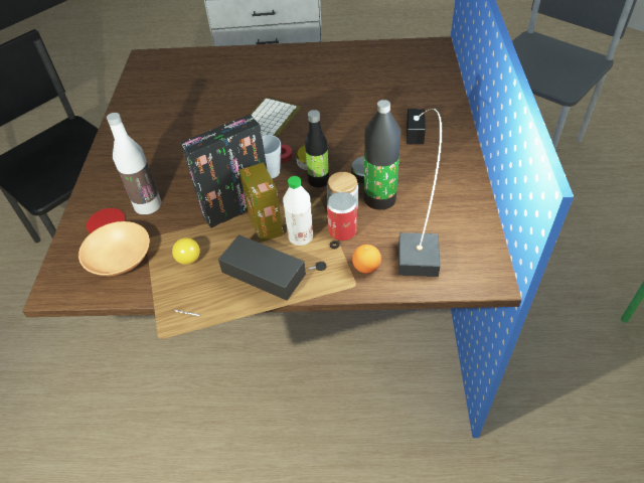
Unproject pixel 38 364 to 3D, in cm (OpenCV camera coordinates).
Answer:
(-107.8, 46.9, 218.8)

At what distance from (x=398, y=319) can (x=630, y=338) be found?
0.855 m

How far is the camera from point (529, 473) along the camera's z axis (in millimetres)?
1839

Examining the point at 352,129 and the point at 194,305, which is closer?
the point at 194,305

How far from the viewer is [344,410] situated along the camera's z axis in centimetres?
200.9

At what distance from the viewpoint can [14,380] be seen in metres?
2.148

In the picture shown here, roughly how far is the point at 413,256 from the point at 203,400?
42.34 inches

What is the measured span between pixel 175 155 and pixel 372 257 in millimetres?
739

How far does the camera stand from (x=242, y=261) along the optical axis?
1.384 m

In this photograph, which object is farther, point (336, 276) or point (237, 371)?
point (237, 371)

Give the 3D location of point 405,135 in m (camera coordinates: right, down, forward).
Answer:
(0.253, -0.323, 1.749)

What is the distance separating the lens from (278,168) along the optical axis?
1.638 m

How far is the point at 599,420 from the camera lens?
1.942 meters

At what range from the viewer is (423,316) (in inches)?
88.44

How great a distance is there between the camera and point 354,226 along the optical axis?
1.461 meters

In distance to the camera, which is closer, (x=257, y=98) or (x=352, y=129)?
(x=352, y=129)

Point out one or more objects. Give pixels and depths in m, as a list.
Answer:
- bottle (316, 152): 1.520 m
- can (342, 215): 1.407 m
- box (262, 201): 1.389 m

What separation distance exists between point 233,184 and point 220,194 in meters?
0.042
